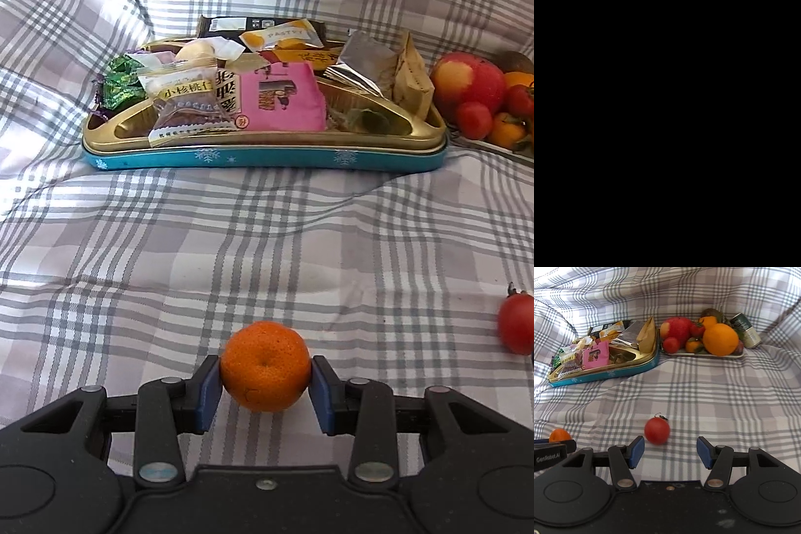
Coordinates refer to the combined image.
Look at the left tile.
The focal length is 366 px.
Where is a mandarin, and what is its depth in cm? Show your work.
Location: (265, 365)
Opposite edges: (265, 321), (265, 412)
Span in the image = 412 - 321 = 91 px
Actual span ≈ 3.7 cm
Distance from the camera = focal length * actual span / span in the image = 366 * 3.7 / 91 = 14.9 cm
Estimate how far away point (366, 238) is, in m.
0.227
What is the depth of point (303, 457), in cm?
15.9
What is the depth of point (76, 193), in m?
0.252
